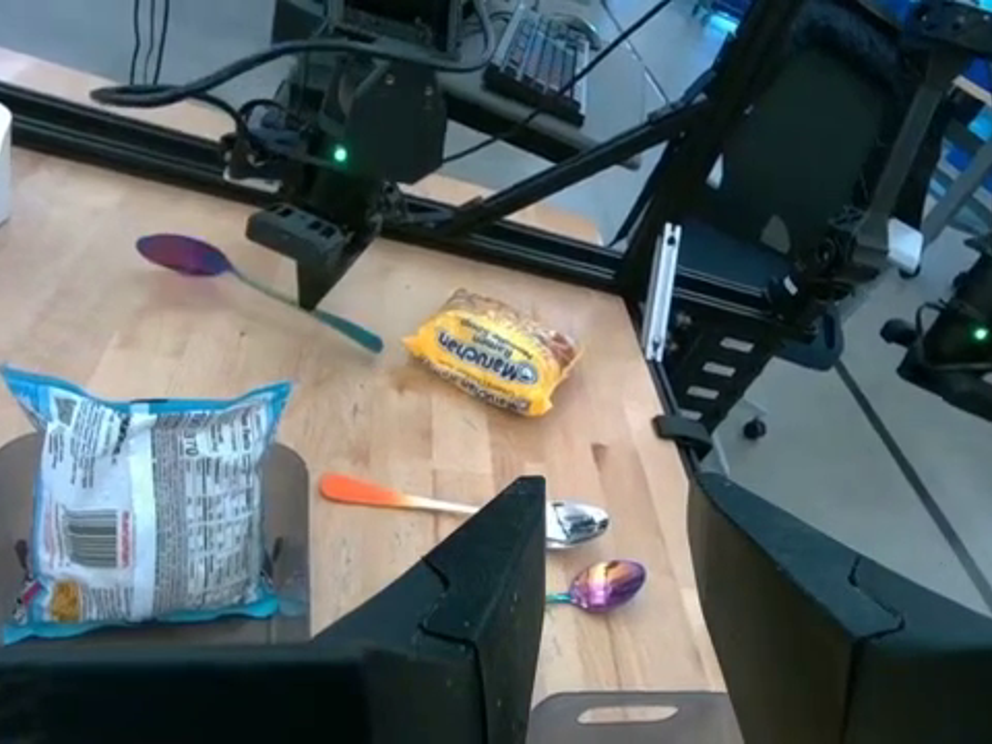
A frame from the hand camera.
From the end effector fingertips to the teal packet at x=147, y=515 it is 28 cm.
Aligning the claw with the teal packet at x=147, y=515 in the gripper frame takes 19 cm to the left and 11 cm down.
